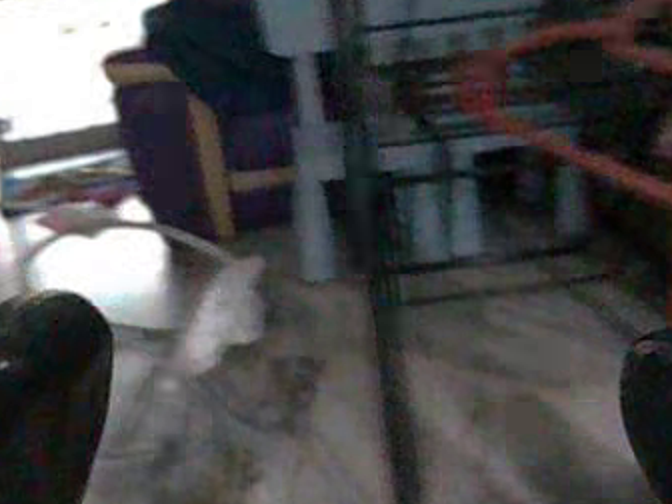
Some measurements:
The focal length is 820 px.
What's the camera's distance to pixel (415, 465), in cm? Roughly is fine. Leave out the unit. 99
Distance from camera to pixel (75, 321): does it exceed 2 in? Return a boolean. True
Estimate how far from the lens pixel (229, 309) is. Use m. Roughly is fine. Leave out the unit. 1.28
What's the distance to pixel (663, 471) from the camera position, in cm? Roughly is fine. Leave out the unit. 9
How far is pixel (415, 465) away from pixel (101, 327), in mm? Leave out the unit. 935
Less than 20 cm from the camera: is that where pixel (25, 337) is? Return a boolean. True
